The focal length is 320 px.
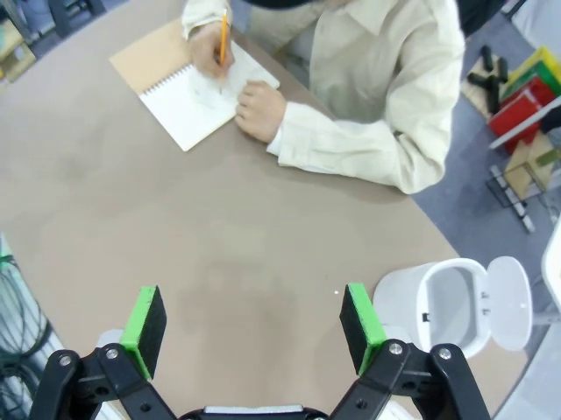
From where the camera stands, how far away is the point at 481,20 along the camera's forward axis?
4.012 ft

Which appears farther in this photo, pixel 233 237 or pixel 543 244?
pixel 543 244

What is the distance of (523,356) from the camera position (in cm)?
48.4

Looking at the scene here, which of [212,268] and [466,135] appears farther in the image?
[466,135]

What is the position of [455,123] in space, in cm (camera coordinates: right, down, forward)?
(106.3, -57.6, 168.9)

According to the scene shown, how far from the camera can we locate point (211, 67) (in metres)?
0.485

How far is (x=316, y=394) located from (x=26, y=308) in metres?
0.610

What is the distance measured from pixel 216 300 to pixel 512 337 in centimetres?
39.6

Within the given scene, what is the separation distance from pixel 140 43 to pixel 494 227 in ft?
6.167

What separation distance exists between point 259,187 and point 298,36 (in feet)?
1.186

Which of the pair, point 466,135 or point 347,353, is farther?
point 466,135

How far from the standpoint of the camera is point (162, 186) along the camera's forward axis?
47.1 centimetres

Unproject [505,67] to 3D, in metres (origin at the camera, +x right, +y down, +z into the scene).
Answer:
(1.727, -1.160, 1.823)

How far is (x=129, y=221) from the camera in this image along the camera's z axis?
45.2cm

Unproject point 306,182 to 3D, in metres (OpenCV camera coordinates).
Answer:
(0.040, -0.056, 0.502)

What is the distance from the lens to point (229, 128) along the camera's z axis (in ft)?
1.664

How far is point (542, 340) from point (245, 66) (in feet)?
7.302

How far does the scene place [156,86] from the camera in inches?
19.97

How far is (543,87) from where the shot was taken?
4.510 feet

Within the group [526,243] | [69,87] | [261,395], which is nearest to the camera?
[261,395]

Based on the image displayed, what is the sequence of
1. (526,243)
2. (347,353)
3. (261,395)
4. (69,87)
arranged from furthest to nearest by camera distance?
(526,243), (69,87), (347,353), (261,395)

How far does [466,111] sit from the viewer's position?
5.680 ft

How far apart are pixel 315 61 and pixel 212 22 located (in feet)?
0.676
